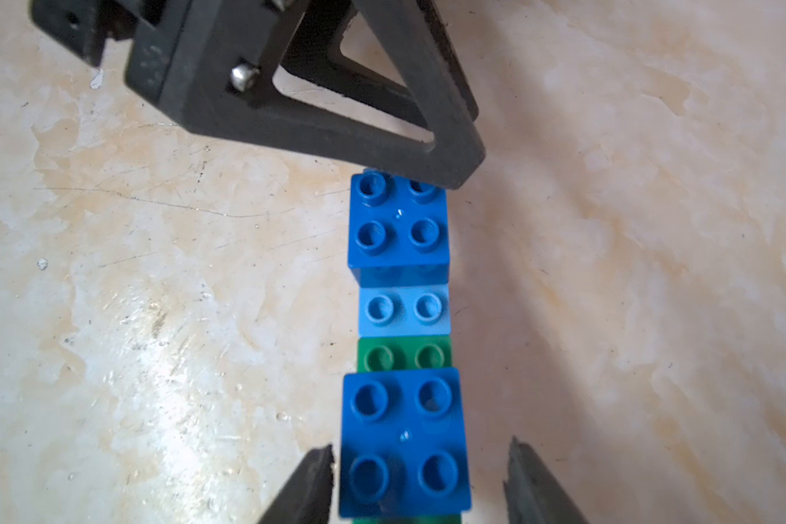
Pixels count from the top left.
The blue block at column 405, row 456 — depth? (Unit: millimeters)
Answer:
97
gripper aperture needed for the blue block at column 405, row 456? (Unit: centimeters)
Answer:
3.1
